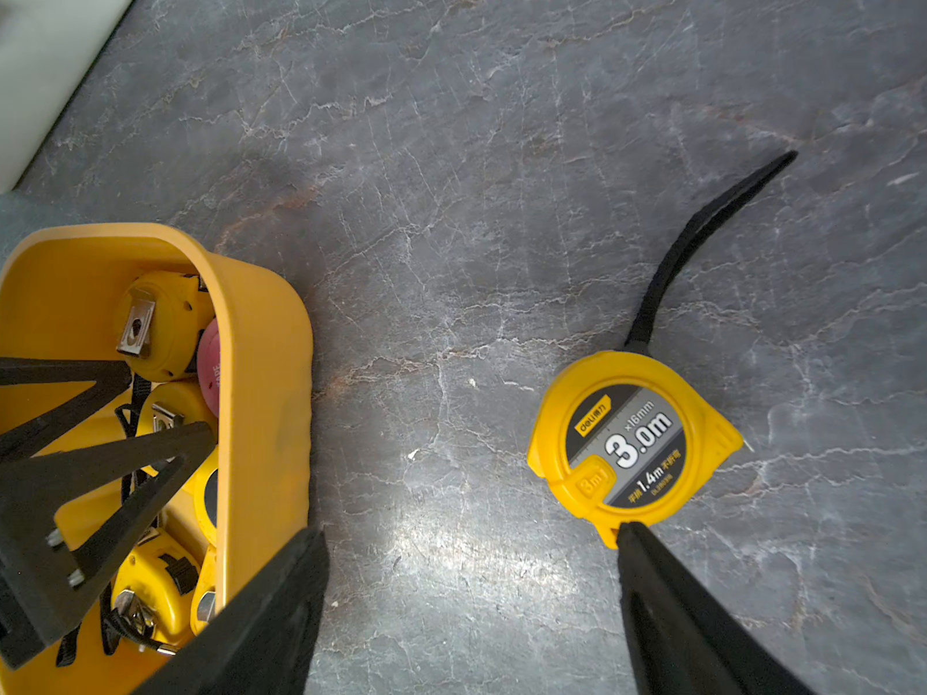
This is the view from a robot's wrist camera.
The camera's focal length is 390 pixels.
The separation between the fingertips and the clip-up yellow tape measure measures 7.1 cm.
